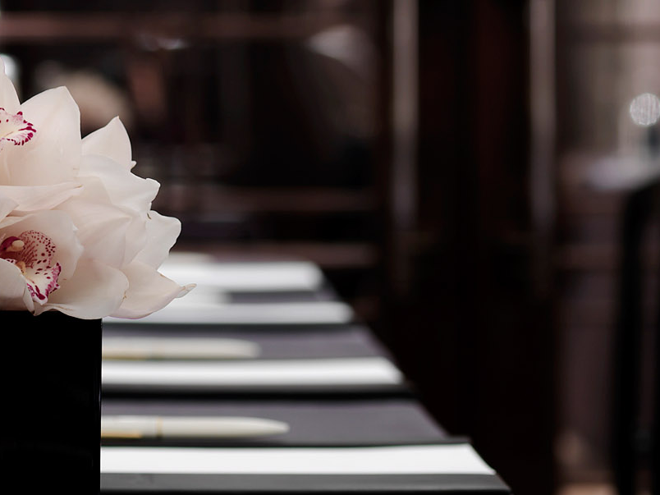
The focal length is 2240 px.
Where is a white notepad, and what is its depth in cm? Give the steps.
Position in the image: (296, 459)
Edge pixels: (104, 462), (489, 465)
Span in pixels = sqrt((489 - 104)**2 + (465 - 462)**2) = 385 px
True span ~ 23.5 cm
Distance = focal length * true span / span in pixels = 2240 * 23.5 / 385 = 136.7 cm
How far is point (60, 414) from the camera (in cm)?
114.4
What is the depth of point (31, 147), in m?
1.12
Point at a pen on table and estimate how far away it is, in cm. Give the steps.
Position in the image: (188, 428)
Edge pixels: (103, 428), (287, 428)
Span in pixels = 287 - 103 = 184 px
True span ~ 12.1 cm
Distance = focal length * true span / span in pixels = 2240 * 12.1 / 184 = 147.3 cm
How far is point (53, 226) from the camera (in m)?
1.11
